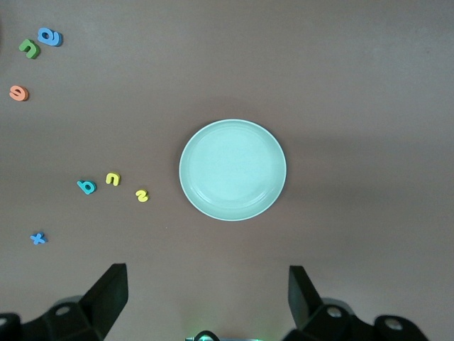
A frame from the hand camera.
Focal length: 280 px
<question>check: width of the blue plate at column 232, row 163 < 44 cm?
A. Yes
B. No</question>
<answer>A</answer>
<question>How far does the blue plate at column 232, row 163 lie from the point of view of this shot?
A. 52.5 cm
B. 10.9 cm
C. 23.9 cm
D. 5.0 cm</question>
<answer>A</answer>
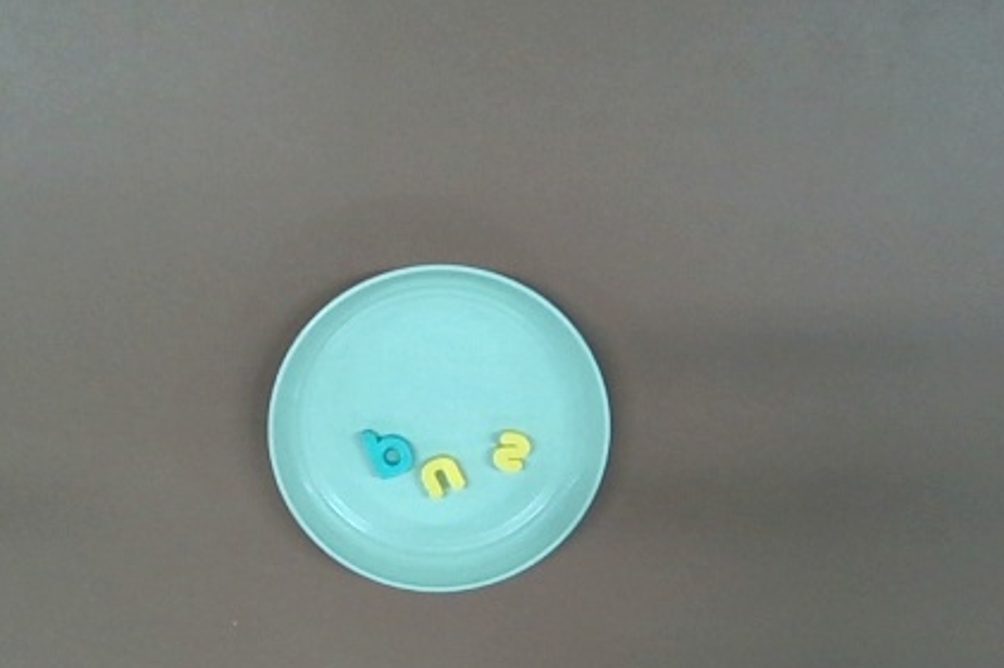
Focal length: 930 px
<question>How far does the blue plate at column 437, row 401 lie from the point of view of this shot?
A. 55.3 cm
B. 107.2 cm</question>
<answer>A</answer>
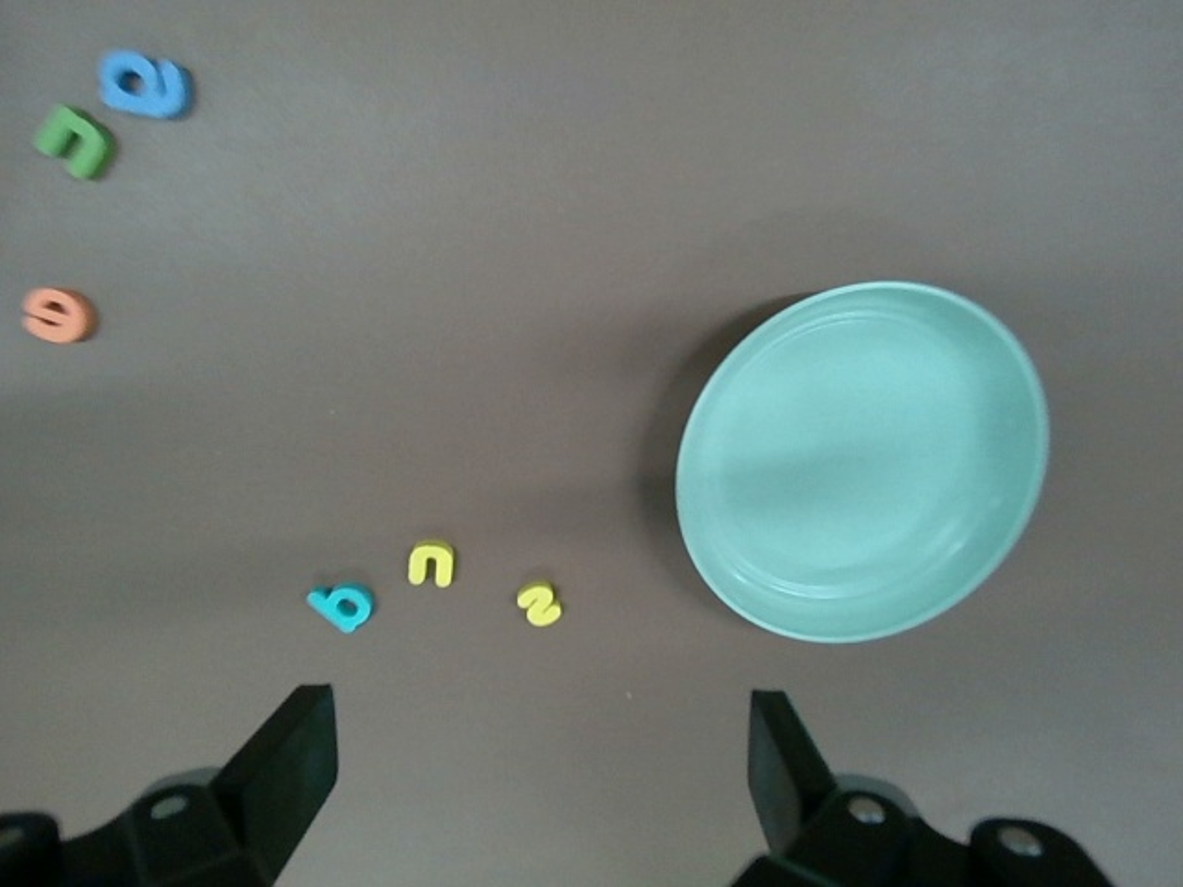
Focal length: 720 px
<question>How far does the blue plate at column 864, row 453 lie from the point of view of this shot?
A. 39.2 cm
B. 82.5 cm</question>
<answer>A</answer>
